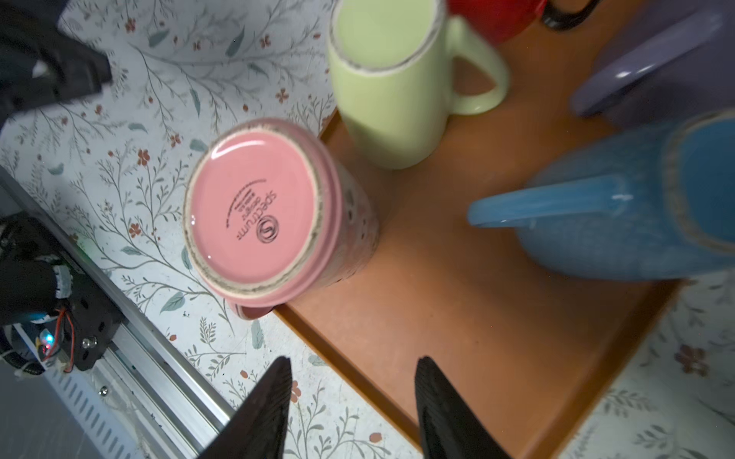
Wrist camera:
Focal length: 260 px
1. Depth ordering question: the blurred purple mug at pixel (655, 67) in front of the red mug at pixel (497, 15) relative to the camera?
Yes
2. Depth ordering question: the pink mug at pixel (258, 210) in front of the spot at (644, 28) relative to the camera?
Yes
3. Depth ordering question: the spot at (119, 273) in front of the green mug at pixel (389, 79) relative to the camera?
No
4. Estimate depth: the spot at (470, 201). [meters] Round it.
0.21 m
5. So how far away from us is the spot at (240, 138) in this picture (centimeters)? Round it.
12 cm
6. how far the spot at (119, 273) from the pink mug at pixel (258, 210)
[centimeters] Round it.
28 cm
